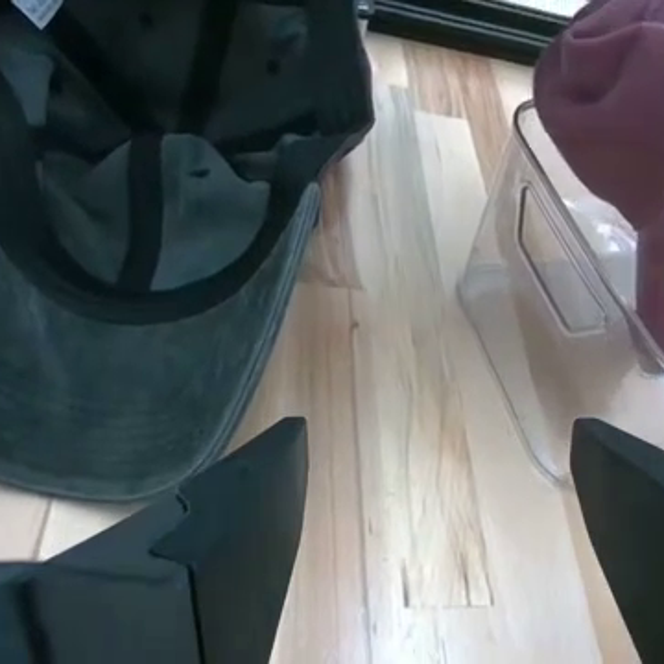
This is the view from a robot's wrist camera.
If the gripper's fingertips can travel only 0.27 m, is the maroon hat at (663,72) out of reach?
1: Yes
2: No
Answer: 2
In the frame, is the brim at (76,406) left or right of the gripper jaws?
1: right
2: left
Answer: 2
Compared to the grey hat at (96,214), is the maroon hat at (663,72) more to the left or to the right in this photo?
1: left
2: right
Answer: 2
